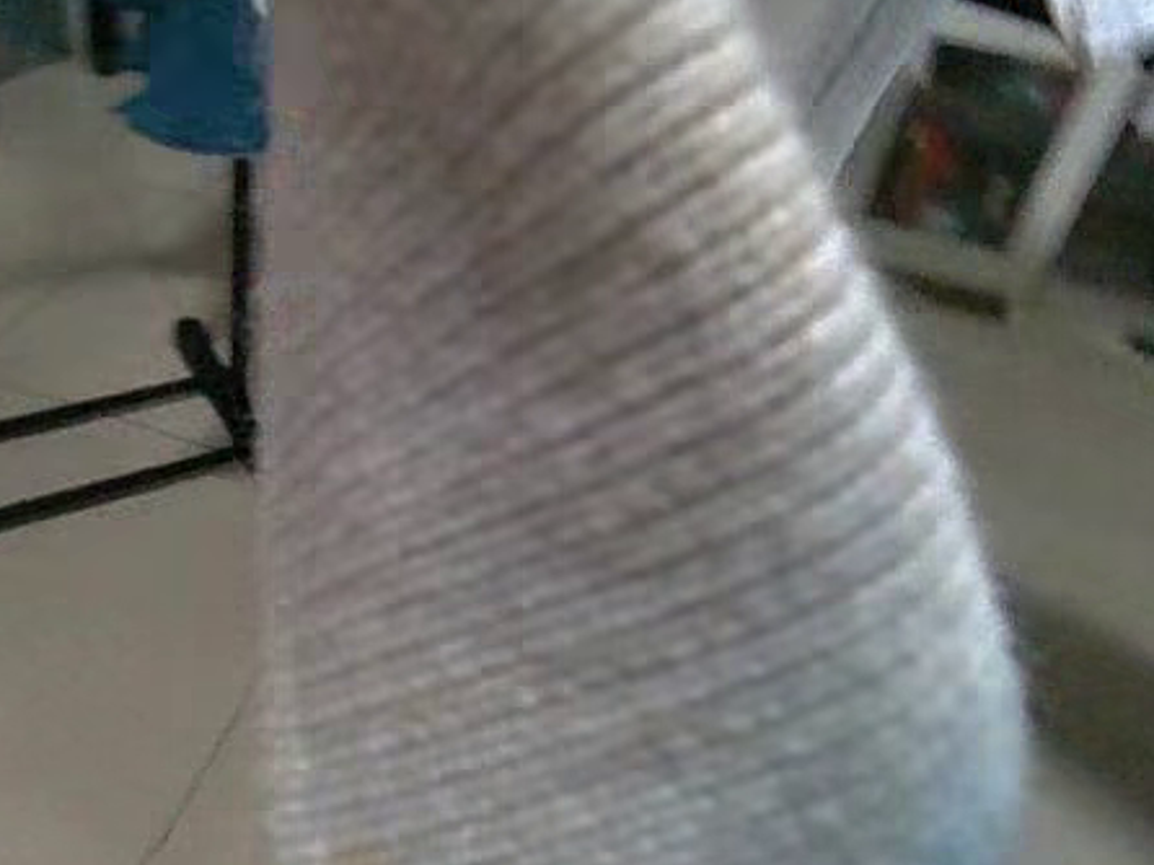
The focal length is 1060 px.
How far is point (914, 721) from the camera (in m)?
0.076
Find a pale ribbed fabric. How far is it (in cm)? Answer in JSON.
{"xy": [640, 682], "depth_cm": 8.1}
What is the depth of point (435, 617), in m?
0.089
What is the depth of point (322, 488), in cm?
9.4
